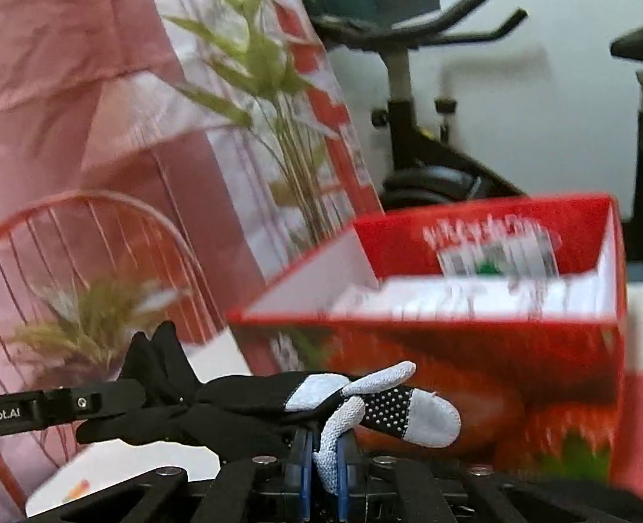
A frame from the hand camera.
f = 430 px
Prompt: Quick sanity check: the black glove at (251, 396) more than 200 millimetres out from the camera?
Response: nope

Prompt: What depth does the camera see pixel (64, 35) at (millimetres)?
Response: Estimated at 497 millimetres.

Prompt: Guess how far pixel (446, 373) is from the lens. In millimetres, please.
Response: That's 256 millimetres.

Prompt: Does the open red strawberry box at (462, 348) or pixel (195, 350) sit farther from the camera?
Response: Pixel (195, 350) is further away.

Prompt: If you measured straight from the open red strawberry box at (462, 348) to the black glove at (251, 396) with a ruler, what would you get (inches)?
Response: Straight line: 5.4 inches.

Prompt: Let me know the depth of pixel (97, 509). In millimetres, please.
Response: 64 millimetres from the camera.

